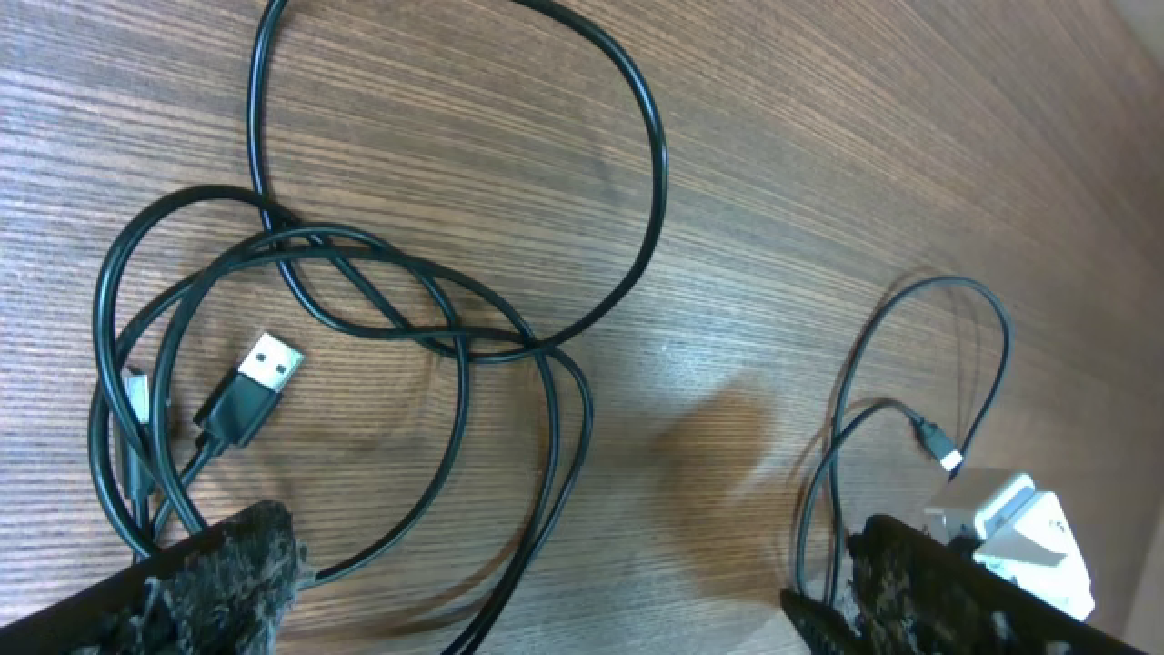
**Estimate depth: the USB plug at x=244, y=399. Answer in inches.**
6 in.

